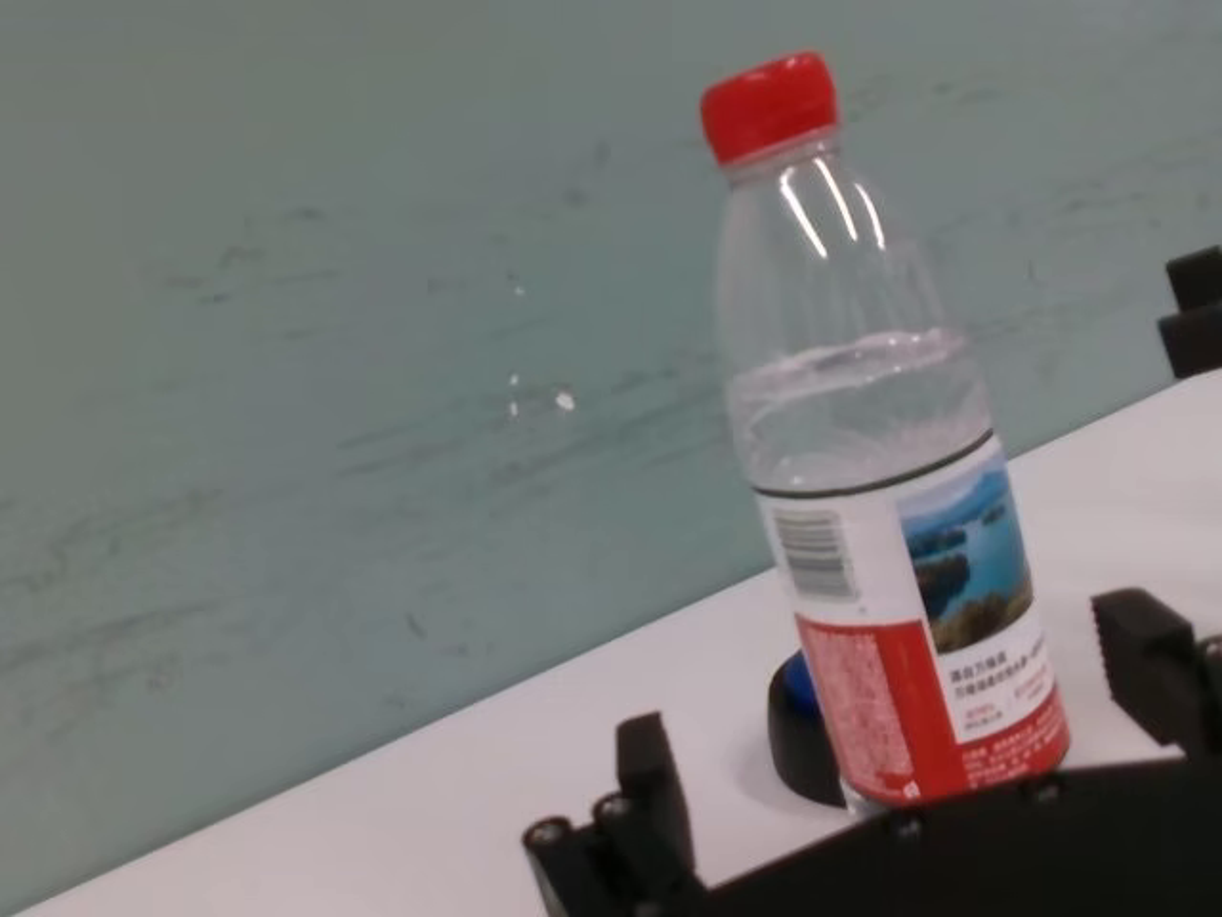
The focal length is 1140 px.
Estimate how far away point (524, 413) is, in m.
0.561
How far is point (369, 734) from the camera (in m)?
0.548
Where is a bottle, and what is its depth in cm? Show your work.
Location: (871, 457)
Edge pixels: (743, 465), (984, 393)
Span in pixels = sqrt((984 - 743)^2 + (465 - 393)^2) = 252 px
Real span ≈ 6.3 cm
Distance = focal length * real span / span in pixels = 1140 * 6.3 / 252 = 28.5 cm
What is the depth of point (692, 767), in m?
0.445
